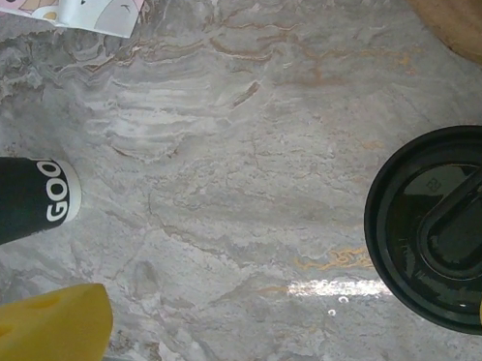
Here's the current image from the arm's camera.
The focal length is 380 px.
Question: gripper to the takeout coffee at column 480, row 228: go left or go right? Tell me briefly.
Answer: I'd say right.

Question: How far in front of the tool tip does the takeout coffee at column 480, row 228 sit along the tool axis, ignoring sideways offset (cm)? Tell me briefly.
Answer: 5.0 centimeters ahead.

